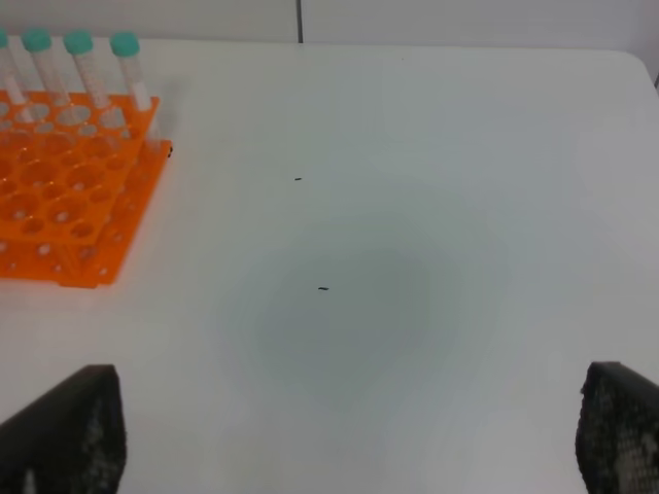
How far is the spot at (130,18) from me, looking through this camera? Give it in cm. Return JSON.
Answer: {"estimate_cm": 68.4}
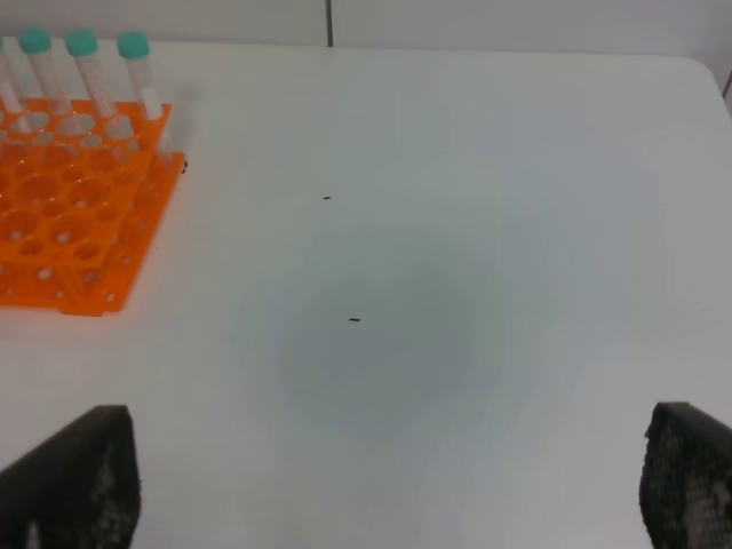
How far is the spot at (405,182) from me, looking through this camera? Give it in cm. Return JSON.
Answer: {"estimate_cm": 54.8}
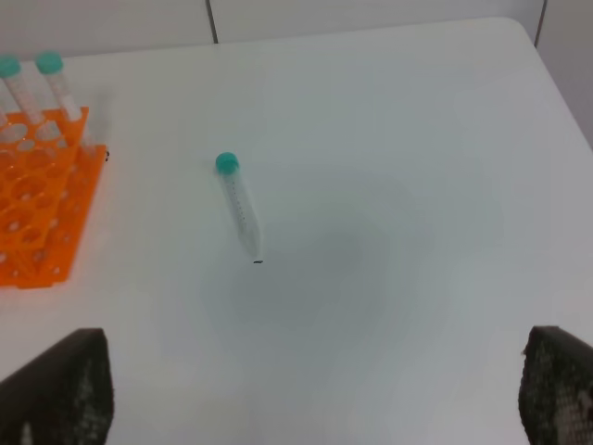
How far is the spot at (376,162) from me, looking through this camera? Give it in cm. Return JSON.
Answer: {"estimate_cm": 51.9}
